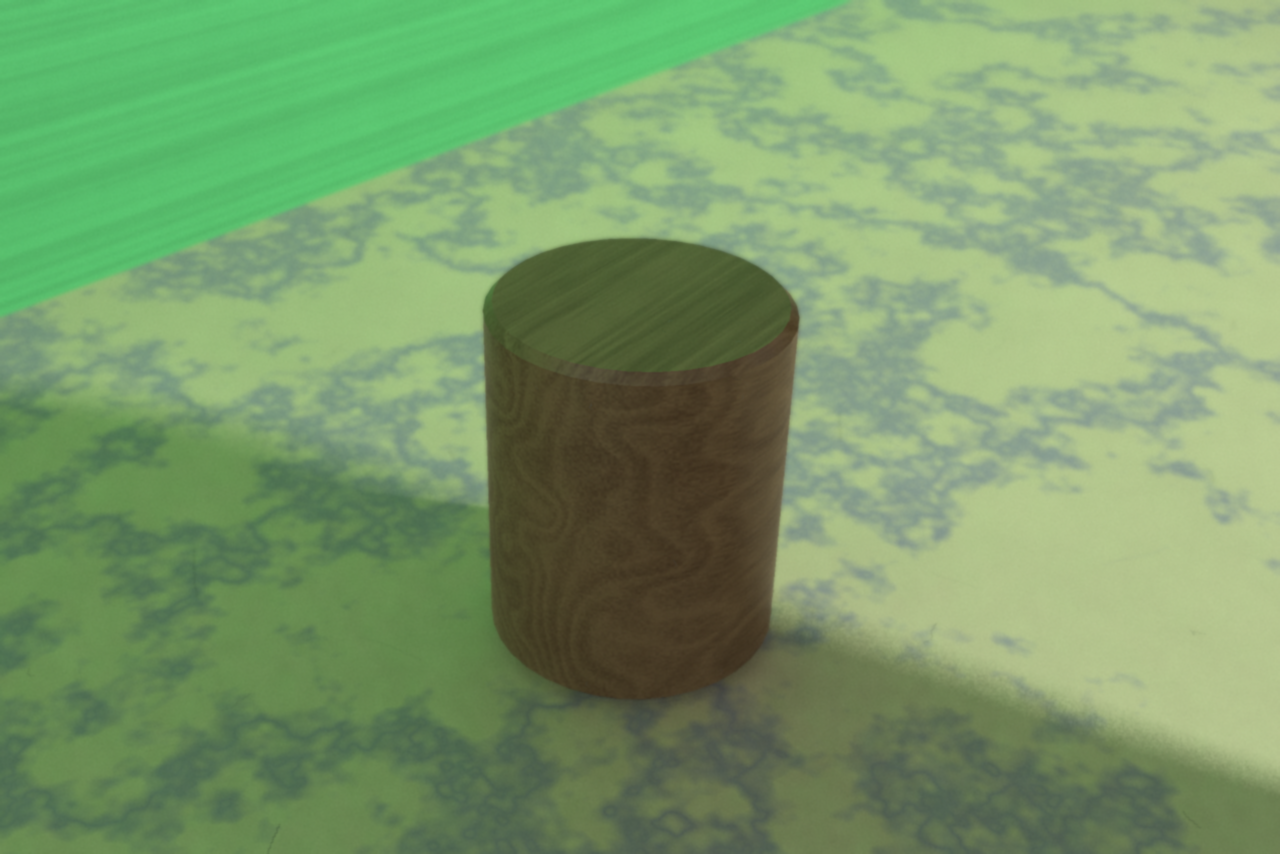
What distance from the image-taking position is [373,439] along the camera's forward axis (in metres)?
0.29

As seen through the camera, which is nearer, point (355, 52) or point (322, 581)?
point (322, 581)

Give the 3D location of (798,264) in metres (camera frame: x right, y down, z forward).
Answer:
(0.041, -0.042, 0.370)

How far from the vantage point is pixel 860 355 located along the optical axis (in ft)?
1.08

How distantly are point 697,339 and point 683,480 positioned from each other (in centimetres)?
2.0

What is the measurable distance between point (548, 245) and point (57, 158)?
0.12 meters

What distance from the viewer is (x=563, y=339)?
0.20m

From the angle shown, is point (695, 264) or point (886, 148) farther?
point (886, 148)

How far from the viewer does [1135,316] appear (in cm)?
35.0

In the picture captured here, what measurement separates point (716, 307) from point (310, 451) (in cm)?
10.9

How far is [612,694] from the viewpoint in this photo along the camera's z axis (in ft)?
0.74

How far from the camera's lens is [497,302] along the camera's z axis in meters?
0.21

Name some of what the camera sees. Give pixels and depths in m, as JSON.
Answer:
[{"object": "cylinder", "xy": [636, 461], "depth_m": 0.203}]

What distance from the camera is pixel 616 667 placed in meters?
0.22

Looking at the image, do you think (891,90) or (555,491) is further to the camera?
(891,90)

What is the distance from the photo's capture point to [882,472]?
28.7 centimetres

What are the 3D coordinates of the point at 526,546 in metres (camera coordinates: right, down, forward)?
(-0.017, 0.018, 0.219)

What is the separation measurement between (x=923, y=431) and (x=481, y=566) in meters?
0.10
